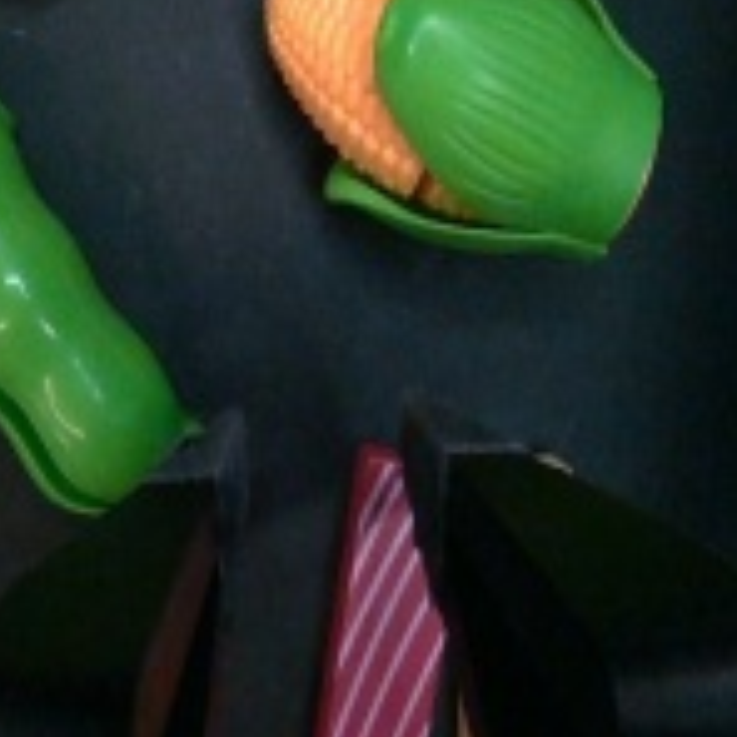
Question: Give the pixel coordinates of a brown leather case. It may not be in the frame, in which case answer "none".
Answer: none

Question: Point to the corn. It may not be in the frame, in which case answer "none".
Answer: (490,72)

